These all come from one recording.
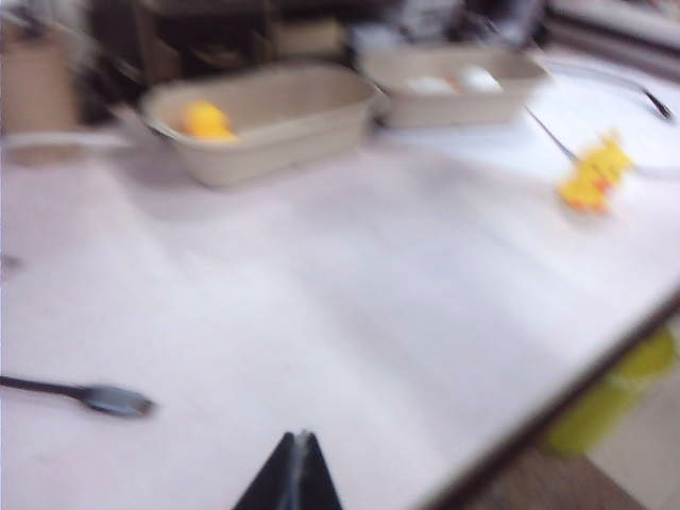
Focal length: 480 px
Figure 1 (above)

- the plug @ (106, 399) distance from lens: 21.9 centimeters
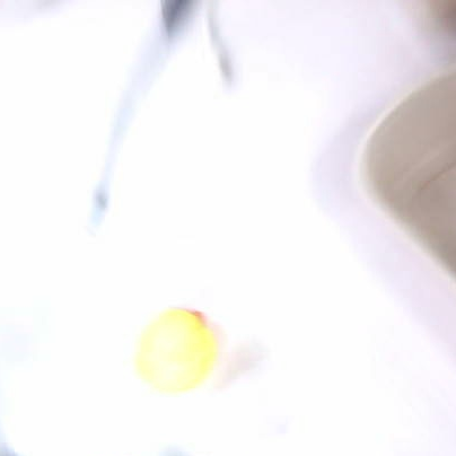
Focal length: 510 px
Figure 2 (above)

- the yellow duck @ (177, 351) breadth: 5.2 centimeters
